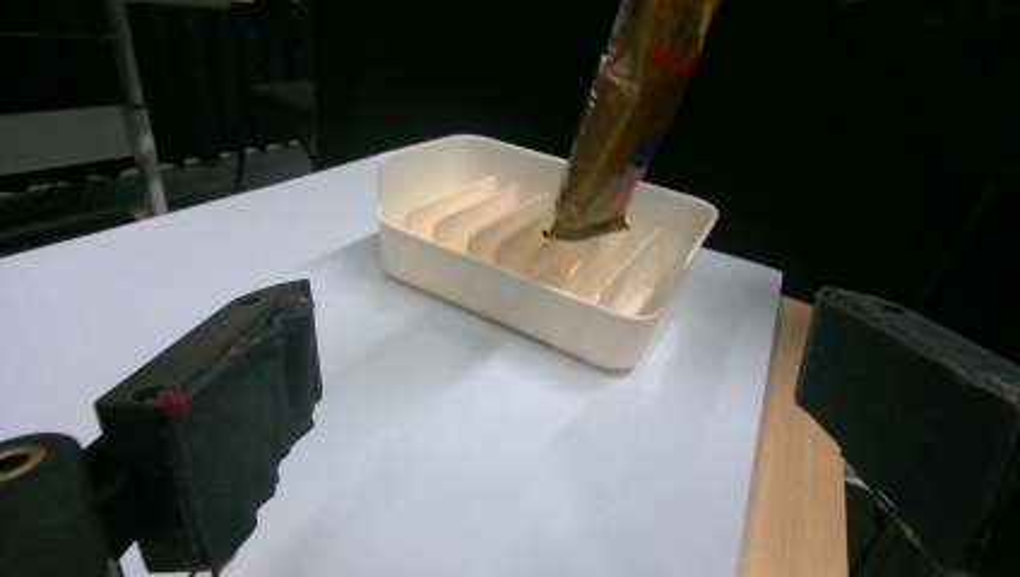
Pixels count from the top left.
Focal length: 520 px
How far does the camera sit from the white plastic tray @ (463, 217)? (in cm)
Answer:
38.8
